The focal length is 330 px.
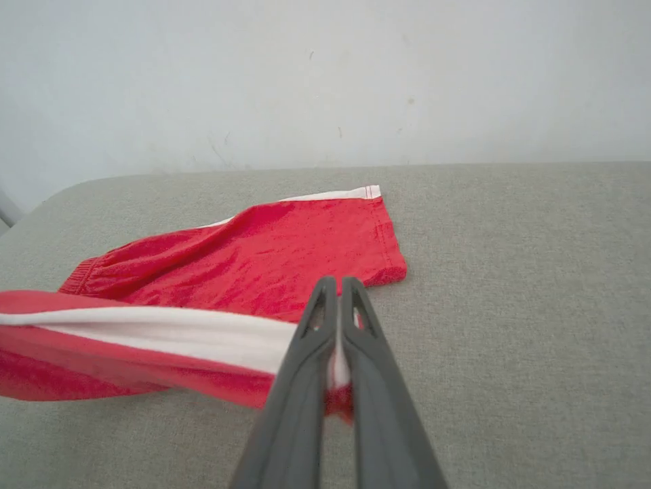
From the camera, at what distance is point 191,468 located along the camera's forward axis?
221 mm

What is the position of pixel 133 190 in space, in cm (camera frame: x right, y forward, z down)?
(-29.2, 51.8, -8.2)

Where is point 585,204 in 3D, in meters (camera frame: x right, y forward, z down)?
(0.271, 0.331, -0.042)

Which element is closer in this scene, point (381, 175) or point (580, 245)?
point (580, 245)

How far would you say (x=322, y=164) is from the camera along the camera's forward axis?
0.65 m

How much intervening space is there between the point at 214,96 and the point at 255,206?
32.4cm

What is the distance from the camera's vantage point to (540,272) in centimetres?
27.2

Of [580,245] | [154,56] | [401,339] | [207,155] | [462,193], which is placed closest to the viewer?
[401,339]

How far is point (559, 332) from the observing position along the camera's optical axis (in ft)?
0.77

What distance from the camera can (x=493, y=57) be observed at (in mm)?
459

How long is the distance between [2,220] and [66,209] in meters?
0.73

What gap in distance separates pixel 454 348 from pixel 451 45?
43.0 cm

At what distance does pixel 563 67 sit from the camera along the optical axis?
0.45 metres

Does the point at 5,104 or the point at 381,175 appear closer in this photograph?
the point at 381,175

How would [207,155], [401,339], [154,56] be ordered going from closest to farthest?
[401,339], [154,56], [207,155]

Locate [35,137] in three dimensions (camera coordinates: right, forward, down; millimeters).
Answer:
(-658, 762, -243)

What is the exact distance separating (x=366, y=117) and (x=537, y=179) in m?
0.29

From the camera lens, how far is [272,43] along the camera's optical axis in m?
0.51

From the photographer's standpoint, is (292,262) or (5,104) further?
(5,104)

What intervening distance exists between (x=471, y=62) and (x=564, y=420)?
46.7 centimetres

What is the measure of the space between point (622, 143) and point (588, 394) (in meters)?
0.50

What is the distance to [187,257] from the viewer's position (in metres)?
0.35

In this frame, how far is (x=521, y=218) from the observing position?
0.33 meters
